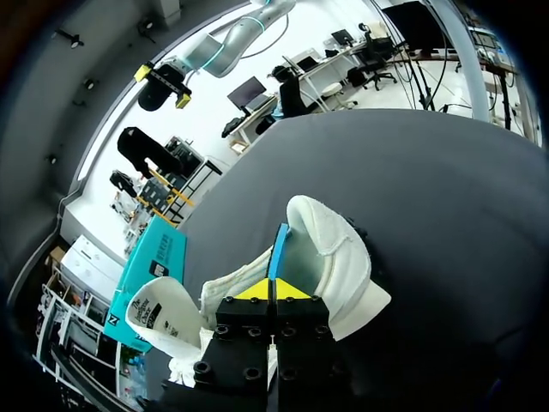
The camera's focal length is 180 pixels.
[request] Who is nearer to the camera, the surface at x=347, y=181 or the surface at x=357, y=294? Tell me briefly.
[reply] The surface at x=357, y=294.
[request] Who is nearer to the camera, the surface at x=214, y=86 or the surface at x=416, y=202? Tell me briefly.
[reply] The surface at x=416, y=202.
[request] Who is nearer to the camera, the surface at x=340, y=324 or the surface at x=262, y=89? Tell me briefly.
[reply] The surface at x=340, y=324.
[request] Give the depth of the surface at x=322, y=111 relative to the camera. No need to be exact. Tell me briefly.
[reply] Looks like 271 centimeters.
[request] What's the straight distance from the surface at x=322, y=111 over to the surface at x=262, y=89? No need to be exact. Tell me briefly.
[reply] Looks like 109 centimeters.
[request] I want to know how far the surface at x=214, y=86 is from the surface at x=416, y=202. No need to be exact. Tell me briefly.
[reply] Just about 324 centimeters.
